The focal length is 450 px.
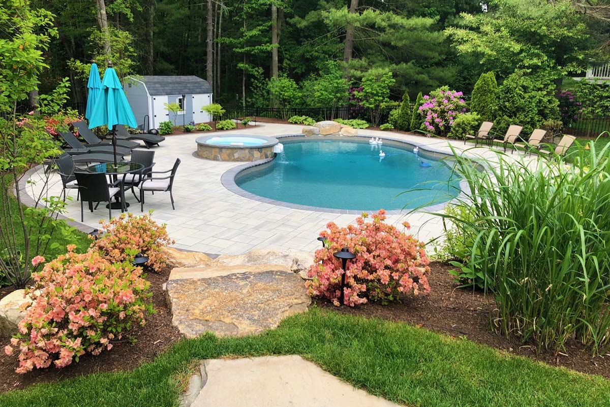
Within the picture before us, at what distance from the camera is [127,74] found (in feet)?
53.6

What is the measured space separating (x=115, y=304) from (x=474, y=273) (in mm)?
2473

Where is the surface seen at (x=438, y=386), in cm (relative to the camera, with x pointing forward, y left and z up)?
(243, -73, -100)

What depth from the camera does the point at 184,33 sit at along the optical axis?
29.3m

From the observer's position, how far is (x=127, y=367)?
2648 mm

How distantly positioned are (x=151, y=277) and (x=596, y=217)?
11.3ft

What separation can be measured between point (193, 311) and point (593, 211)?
2.60 meters

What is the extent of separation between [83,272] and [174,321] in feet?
2.21

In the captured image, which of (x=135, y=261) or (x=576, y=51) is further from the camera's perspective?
(x=576, y=51)

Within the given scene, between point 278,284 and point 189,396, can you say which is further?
point 278,284

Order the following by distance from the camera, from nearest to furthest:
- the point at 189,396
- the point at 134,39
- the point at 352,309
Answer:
the point at 189,396 < the point at 352,309 < the point at 134,39

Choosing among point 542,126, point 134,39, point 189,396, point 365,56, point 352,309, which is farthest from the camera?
point 365,56

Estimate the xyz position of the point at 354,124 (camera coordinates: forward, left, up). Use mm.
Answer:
(19922, -2190, 3552)

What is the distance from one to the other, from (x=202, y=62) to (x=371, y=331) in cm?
3106

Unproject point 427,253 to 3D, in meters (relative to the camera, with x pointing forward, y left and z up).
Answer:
(4.88, -1.34, -0.55)

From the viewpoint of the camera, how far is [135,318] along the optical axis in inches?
111

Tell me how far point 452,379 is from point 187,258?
3.01 meters

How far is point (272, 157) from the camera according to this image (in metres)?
13.0

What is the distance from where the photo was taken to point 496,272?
117 inches

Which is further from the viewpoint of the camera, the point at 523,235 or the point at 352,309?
the point at 352,309

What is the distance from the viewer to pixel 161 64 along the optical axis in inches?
1072

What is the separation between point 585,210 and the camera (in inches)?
100

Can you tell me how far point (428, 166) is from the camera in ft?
42.6
